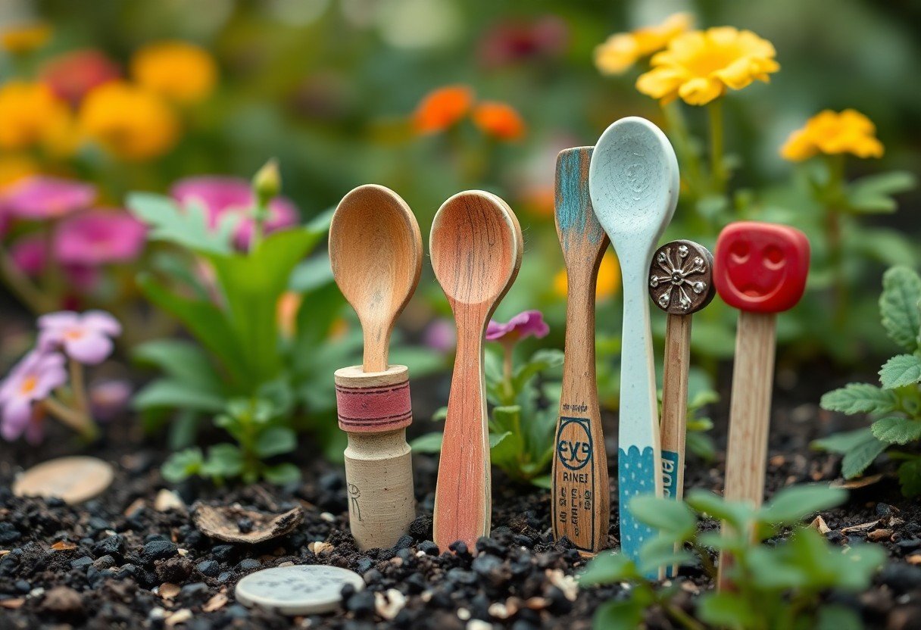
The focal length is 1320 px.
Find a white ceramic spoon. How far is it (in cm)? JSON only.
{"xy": [633, 238], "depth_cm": 48.0}
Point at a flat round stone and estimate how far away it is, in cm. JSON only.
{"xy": [297, 588], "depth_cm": 48.5}
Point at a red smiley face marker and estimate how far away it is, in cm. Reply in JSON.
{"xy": [761, 266], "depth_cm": 44.7}
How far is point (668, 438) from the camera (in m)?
0.488
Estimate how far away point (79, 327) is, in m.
0.676
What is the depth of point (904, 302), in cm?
54.0
